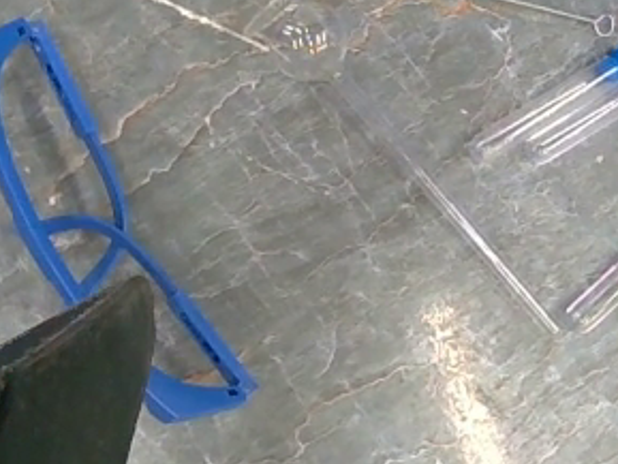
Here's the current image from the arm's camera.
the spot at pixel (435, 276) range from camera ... 33.2 centimetres
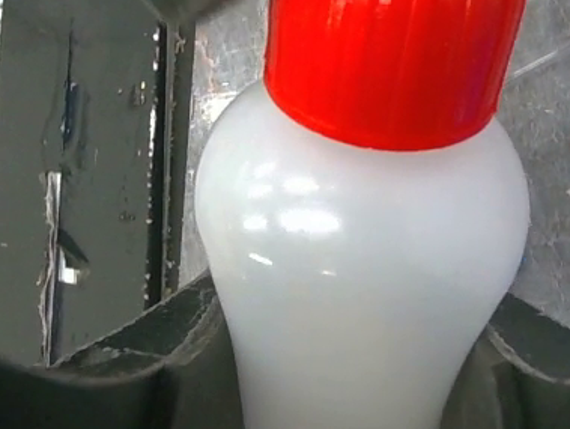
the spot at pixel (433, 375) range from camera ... 7.2 centimetres
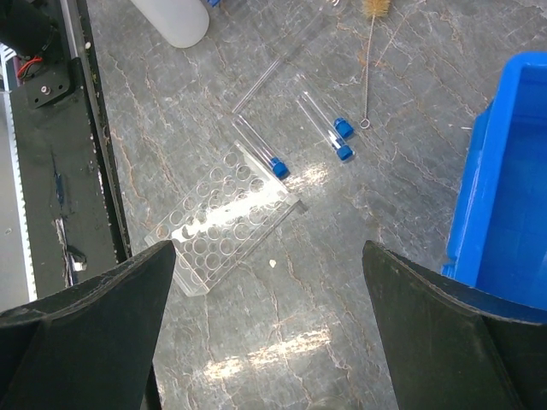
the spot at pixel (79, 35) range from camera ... 44.9 centimetres
